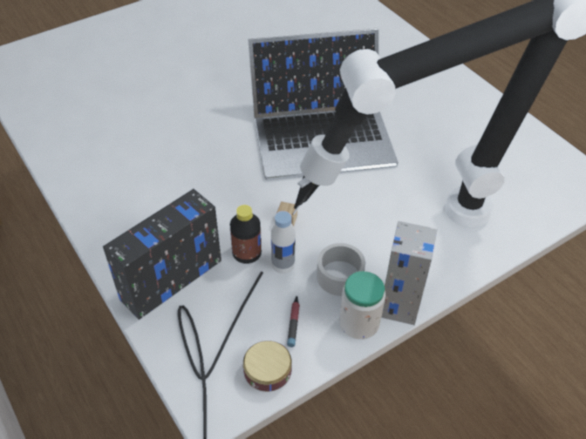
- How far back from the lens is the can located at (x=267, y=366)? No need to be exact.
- 1.2 m.
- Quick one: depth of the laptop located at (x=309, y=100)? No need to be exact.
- 1.6 m.
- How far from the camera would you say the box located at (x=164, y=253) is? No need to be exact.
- 1.2 m.
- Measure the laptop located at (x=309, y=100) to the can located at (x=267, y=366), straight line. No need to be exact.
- 0.7 m.
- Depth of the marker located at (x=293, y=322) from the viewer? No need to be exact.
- 1.3 m.
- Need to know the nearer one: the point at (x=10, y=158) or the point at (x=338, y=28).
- The point at (x=338, y=28).
